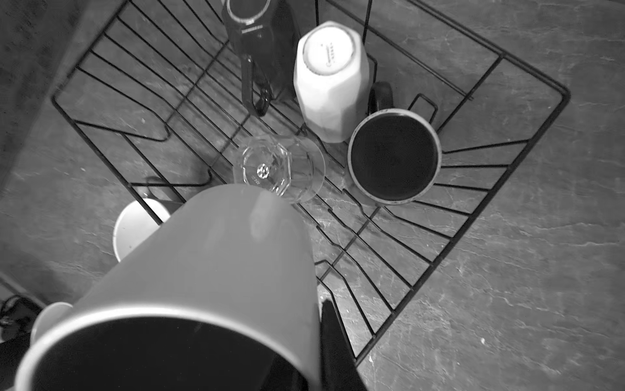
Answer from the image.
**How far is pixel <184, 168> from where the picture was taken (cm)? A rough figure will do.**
37 centimeters.

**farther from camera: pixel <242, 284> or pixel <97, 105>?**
Pixel <97, 105>.

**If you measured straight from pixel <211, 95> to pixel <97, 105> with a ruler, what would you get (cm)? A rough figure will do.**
24 centimeters.

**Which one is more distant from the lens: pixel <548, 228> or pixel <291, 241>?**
Pixel <548, 228>.

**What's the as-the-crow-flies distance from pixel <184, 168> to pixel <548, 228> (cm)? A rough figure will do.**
52 centimeters.

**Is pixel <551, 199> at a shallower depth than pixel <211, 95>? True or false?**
True.

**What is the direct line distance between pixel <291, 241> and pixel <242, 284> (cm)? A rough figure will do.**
3 centimeters.

